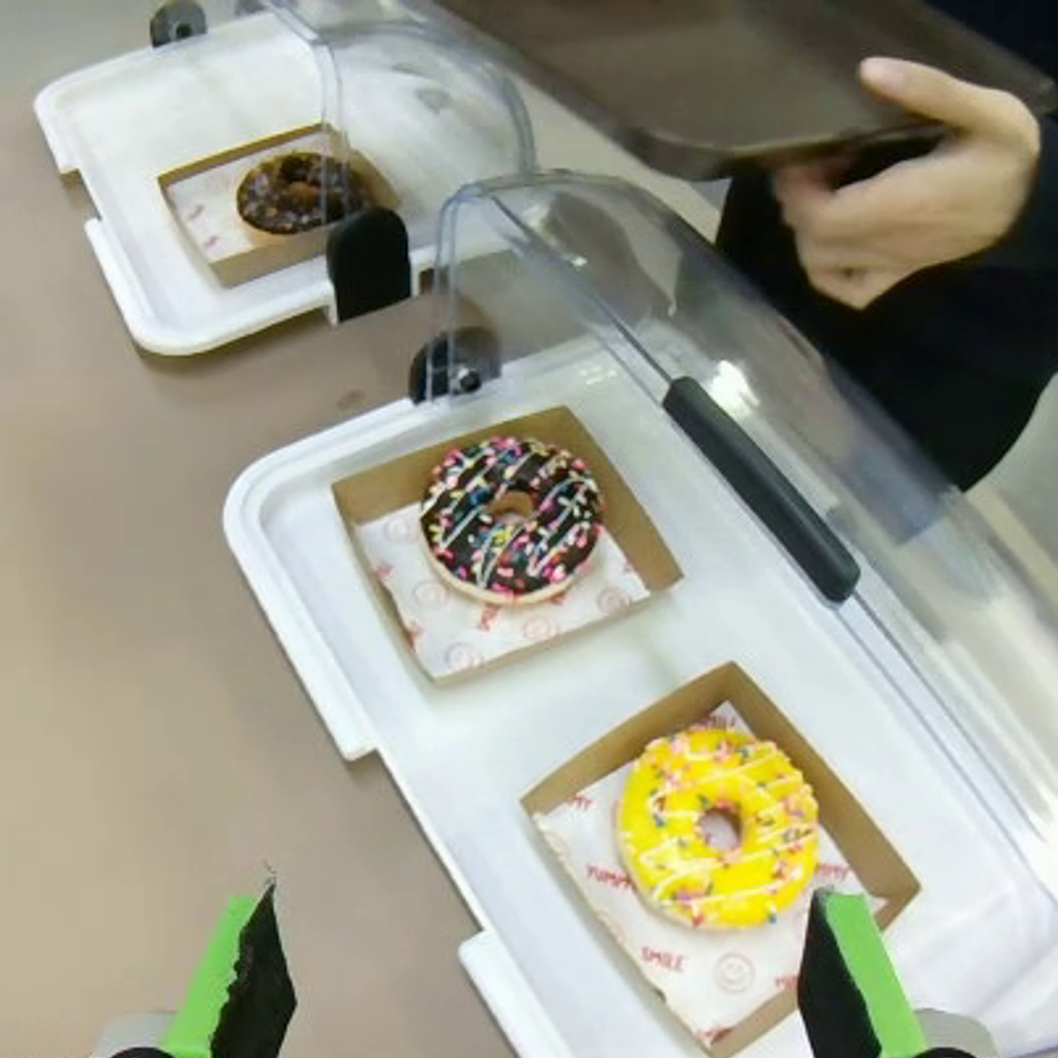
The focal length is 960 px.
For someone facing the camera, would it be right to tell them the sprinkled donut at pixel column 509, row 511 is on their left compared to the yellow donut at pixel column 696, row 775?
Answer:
no
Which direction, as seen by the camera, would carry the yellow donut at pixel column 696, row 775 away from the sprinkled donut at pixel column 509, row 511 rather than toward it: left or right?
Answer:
right
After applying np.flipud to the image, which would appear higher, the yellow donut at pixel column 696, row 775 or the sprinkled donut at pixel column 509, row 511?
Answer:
the yellow donut
